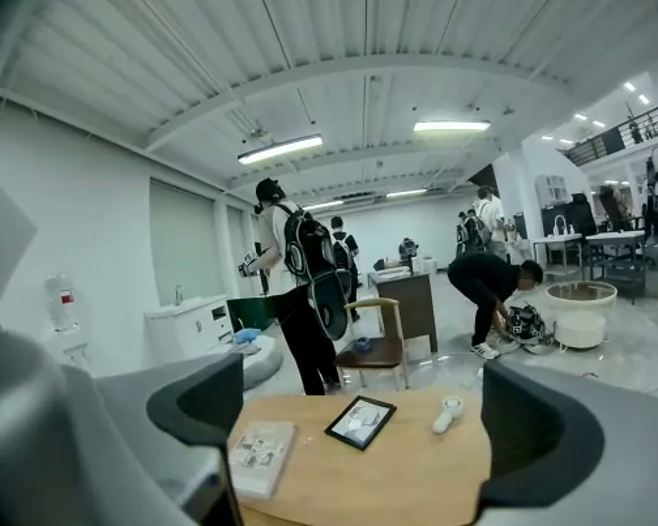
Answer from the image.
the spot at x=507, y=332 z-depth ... 4.3 feet.
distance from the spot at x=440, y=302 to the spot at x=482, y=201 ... 5.7 feet.
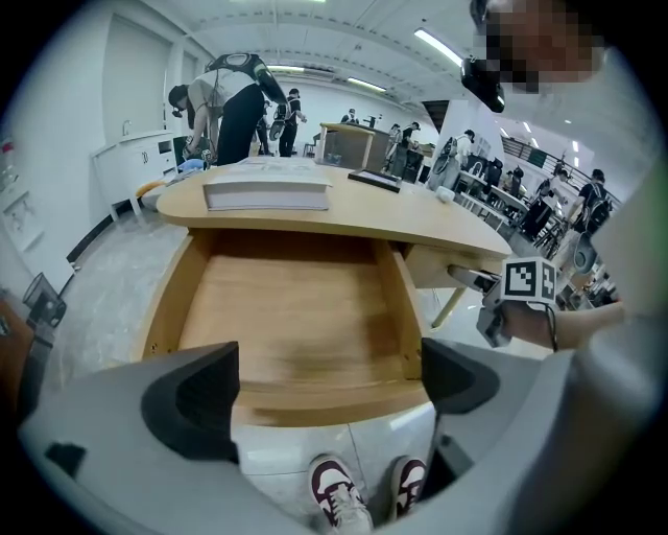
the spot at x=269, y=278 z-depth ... 0.8 feet.
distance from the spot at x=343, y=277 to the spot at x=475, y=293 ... 3.7 feet.
